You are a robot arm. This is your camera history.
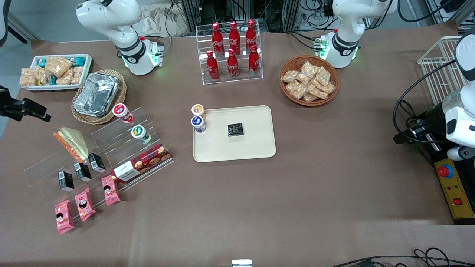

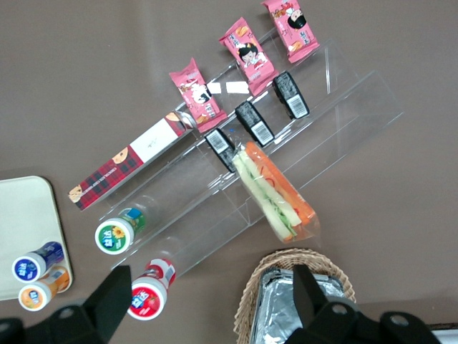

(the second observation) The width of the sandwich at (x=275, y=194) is 4.9 cm.
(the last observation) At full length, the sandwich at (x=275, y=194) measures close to 15.6 cm.
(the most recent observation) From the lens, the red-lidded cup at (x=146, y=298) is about 36.6 cm away.
